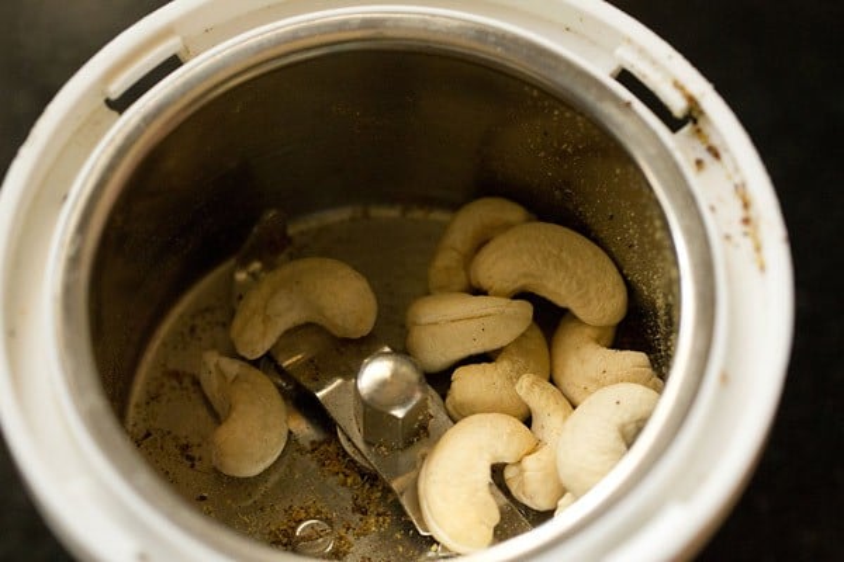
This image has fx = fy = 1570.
### Compared with point 194,447, is point 17,330 closer to the camera? Write 1 for yes and 0 for no.
1

### Compared with point 711,360, is the cashew nut at 553,271 closer to the camera? Write 1 for yes and 0 for no.
0

### Would you say point 605,434 lies more than 10cm from where the camera is? Write 1 for yes and 0 for no.
1

### Quick check: how far is point 711,360 from the cashew nut at 553,271? Use a full sentence.
In the real scene, point 711,360 and the cashew nut at 553,271 are separated by 4cm, point to point.

### Find the distance between point 605,434 and point 194,447. Use a full sentence.
The 3D distance between point 605,434 and point 194,447 comes to 7cm.

